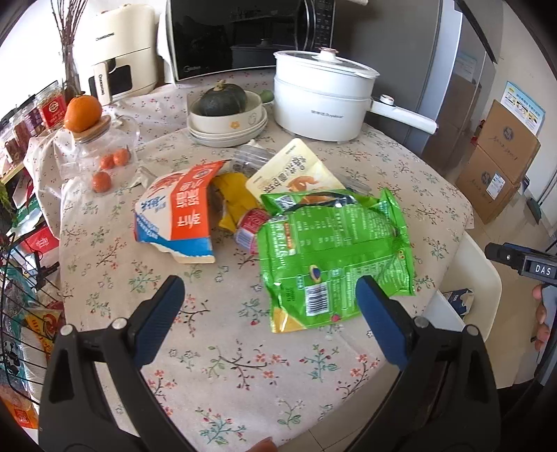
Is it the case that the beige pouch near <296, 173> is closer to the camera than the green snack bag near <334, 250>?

no

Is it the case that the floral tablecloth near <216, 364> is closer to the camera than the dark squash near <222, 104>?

yes

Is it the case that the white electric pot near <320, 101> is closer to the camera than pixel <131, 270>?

no

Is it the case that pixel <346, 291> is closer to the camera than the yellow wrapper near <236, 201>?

yes

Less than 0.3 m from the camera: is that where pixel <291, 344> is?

yes

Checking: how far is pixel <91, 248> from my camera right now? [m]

I'd say 0.244 m.

